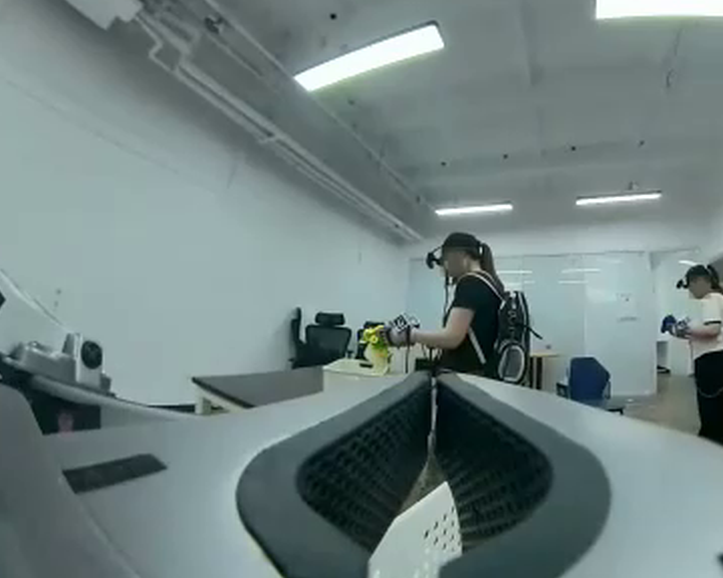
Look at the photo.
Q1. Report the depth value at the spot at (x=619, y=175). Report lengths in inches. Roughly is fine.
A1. 139

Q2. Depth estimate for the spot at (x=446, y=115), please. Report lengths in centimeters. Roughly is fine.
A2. 333

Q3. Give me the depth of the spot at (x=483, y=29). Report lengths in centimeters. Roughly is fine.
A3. 192

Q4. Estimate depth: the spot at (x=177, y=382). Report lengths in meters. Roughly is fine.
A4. 2.77

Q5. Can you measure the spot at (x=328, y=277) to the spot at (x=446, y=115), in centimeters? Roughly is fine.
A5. 278

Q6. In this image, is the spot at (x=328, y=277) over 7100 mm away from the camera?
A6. No

